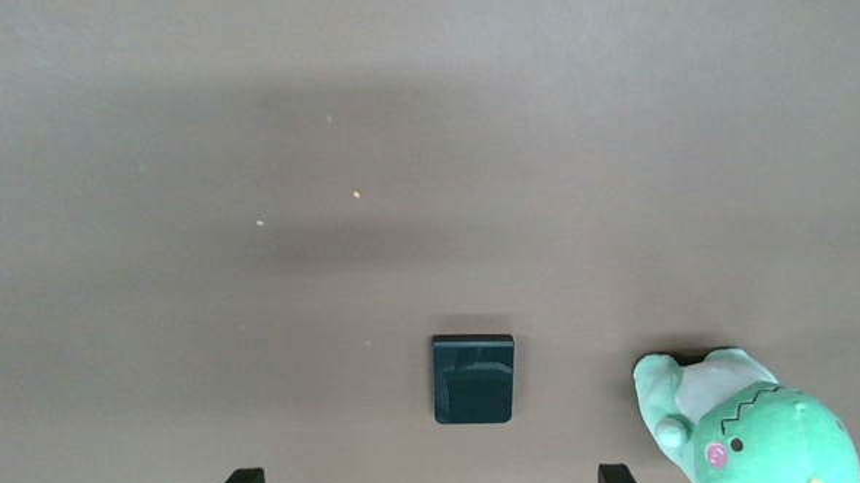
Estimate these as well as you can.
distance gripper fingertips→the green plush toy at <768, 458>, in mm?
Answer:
281 mm.
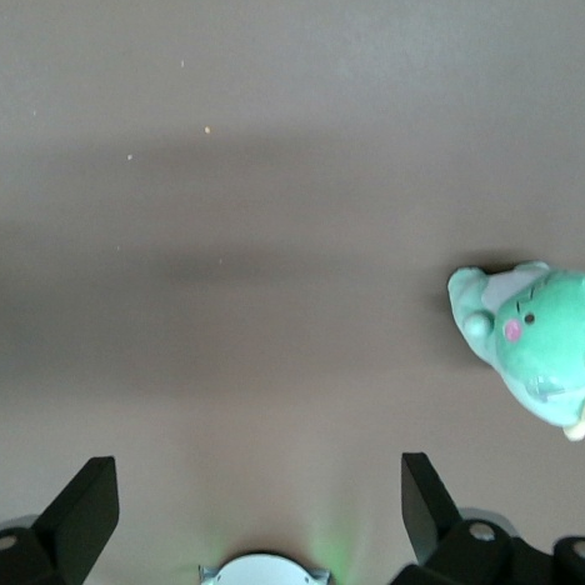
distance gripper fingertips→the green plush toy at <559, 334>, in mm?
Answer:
277 mm.
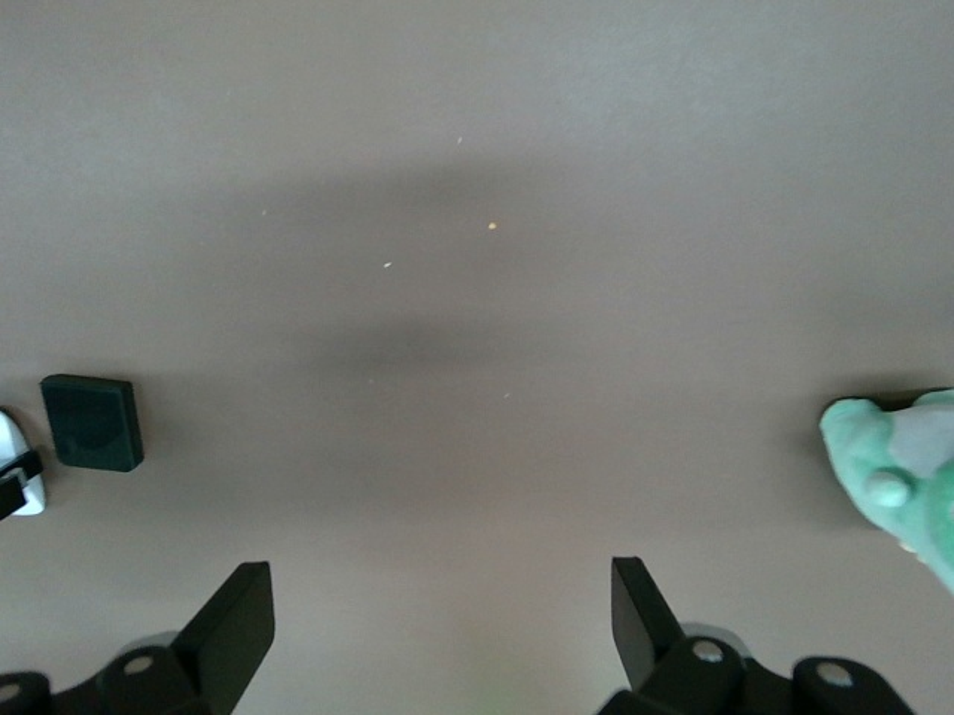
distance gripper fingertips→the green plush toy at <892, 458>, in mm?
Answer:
344 mm.
